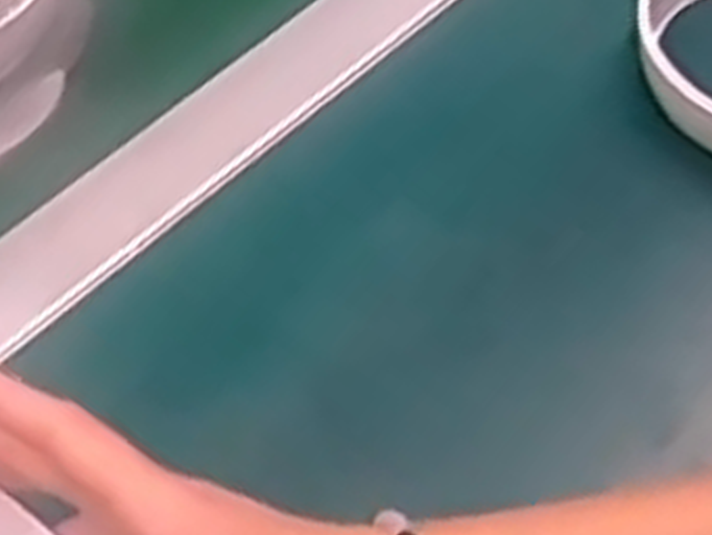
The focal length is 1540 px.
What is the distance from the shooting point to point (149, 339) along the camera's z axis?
0.523 metres

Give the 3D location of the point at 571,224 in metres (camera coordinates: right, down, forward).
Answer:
(0.077, -0.015, 0.554)

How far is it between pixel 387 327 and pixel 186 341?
68 mm

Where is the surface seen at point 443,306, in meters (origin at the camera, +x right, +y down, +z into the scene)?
(0.030, 0.013, 0.533)

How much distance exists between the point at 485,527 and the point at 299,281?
0.141m

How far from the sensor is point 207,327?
1.723 feet

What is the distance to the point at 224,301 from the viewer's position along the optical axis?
52.6cm

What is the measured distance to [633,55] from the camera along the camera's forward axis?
58.6 cm

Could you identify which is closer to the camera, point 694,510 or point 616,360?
point 694,510

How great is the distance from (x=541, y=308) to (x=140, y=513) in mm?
188

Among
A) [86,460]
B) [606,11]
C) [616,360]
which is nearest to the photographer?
[86,460]

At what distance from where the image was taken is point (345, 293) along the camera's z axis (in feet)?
1.742

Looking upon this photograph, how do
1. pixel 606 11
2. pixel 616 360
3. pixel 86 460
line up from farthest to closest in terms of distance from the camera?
pixel 606 11 > pixel 616 360 > pixel 86 460

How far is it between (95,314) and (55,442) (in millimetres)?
126

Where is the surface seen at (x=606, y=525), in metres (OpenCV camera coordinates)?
(0.067, 0.069, 0.417)

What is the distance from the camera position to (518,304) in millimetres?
534

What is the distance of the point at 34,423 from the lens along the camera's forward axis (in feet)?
1.313

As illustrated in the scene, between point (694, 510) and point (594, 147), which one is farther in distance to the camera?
point (594, 147)

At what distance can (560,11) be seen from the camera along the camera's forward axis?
0.599 meters

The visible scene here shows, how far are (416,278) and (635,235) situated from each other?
82 mm

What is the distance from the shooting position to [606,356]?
0.523 m
